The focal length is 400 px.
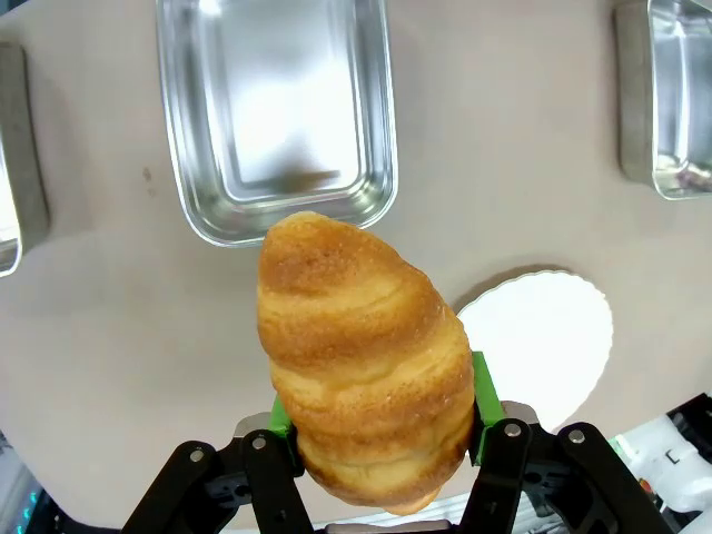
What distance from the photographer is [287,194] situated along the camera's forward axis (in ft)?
0.901

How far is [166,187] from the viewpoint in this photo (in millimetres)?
264

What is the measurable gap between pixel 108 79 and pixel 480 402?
0.298 metres

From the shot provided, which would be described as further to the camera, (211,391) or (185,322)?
(211,391)

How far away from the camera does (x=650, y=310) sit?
38.4 centimetres

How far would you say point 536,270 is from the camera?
1.104 ft

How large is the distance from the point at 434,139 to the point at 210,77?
6.44 inches

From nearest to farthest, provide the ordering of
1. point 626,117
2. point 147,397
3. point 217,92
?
point 217,92
point 626,117
point 147,397

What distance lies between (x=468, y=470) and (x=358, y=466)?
40.7cm

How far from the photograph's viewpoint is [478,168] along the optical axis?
29.4 centimetres

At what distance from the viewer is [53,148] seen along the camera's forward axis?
0.771ft

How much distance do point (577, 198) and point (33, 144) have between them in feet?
1.488

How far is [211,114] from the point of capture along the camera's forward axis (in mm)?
243

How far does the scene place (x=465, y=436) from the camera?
0.356 feet

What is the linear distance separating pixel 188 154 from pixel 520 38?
0.835 feet

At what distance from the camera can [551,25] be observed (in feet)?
0.830

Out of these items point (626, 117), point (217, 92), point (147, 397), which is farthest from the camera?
point (147, 397)

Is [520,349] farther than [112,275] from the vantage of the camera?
Yes

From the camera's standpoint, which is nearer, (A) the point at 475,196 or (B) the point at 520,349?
(A) the point at 475,196

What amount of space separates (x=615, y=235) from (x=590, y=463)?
1.092 feet

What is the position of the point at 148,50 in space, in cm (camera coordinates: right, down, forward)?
(-14.3, -15.3, 22.3)

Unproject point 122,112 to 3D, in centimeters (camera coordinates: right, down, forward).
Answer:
(-16.5, -11.3, 23.7)

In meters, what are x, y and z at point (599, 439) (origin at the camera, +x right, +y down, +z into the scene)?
(0.065, 0.045, 0.088)
